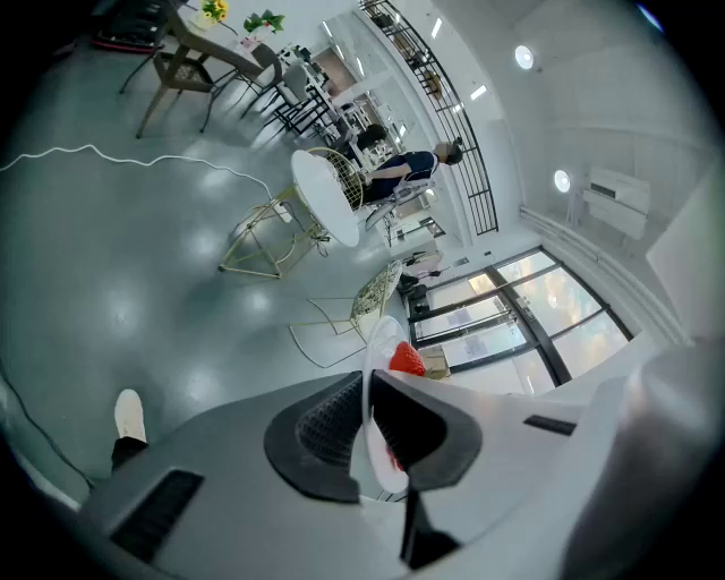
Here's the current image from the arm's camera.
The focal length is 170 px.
Question: Any idea how far pixel 509,264 is from pixel 479,376? Give it in meters. Leave out the unit.
Answer: 3.30

Question: Find the distance between pixel 341,257 and the camera. Give it in meters. Leave out the unit.
Answer: 2.21

Question: Estimate depth: pixel 228,194. Give it in meters. Leave out the unit.
Answer: 0.90

Question: distance pixel 341,257 and pixel 310,193
Give it in meters. Leave out the unit.
Answer: 1.65

Question: Please estimate how far pixel 228,194 lies from pixel 451,348. Give it in meters. Leave out the unit.
Answer: 4.10

Question: How far back from the lens is pixel 479,376? Give it in meters. Leave out the unit.
Answer: 2.57

